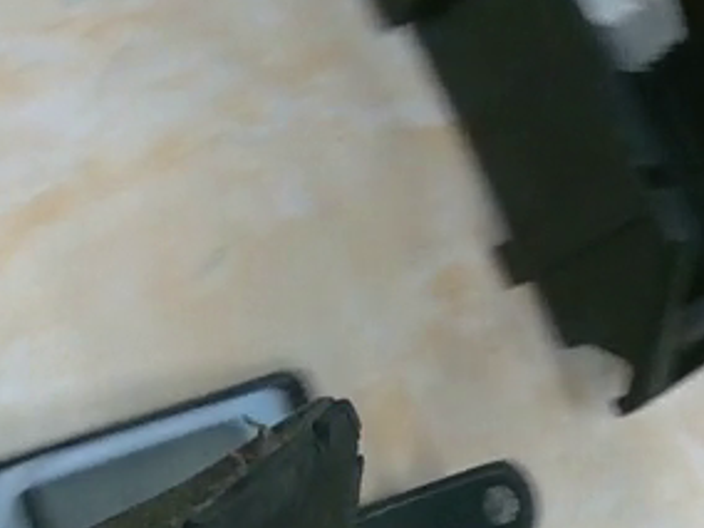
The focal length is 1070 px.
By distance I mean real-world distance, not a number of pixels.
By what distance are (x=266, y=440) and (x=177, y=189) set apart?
18.1 centimetres

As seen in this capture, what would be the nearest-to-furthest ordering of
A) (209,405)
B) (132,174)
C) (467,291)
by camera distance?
(209,405) < (132,174) < (467,291)

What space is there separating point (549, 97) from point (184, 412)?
0.126 metres

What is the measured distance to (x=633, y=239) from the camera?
0.927 ft

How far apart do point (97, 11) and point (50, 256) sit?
7.1cm

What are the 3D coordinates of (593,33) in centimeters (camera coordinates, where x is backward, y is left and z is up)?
(-27.8, -6.3, 6.1)

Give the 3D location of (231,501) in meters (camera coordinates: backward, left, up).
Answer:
(-0.110, 0.011, -0.023)

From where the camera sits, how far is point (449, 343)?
0.322 m

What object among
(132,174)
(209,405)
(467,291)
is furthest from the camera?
(467,291)

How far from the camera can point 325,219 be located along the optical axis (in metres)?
0.320

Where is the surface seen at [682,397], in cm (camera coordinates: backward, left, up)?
(-35.0, -11.1, -4.6)

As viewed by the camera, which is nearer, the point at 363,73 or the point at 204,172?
the point at 204,172

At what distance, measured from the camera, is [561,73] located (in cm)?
28.7

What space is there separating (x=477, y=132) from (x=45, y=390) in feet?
0.474

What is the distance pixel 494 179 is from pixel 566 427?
8.1cm

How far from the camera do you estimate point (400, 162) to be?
335 millimetres

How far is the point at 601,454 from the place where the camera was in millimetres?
330

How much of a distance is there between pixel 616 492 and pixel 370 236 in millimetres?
110

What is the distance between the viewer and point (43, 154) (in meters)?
0.294

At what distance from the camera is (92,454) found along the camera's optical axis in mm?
263

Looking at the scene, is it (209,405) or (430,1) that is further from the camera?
(430,1)

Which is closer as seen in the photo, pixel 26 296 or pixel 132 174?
pixel 26 296

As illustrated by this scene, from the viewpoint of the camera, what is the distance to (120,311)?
28.8 centimetres
